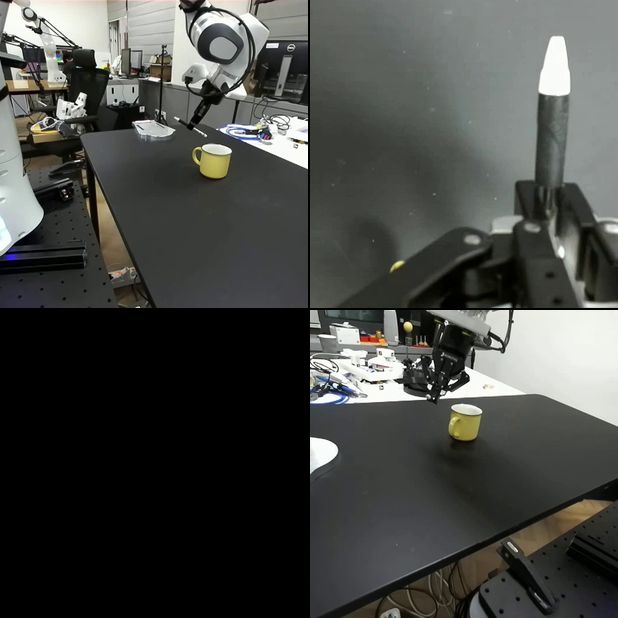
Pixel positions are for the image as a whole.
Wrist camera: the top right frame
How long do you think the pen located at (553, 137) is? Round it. About 7 cm.
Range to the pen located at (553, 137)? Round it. Around 16 cm.
